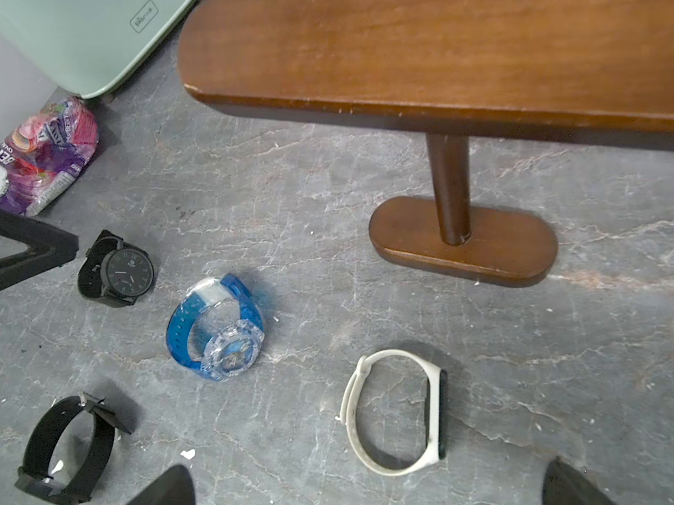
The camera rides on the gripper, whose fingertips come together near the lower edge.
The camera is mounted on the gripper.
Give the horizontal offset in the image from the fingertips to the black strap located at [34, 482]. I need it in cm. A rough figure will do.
22 cm to the left

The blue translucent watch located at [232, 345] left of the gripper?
Yes

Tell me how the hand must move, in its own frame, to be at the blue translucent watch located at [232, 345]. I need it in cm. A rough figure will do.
9 cm to the left; 6 cm down; 13 cm forward

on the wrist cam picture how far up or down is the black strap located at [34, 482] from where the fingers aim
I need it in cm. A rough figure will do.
13 cm down

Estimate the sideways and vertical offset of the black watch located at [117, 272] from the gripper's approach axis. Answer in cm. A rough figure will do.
23 cm to the left; 5 cm down

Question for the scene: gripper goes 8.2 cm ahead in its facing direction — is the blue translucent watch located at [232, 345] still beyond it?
Yes

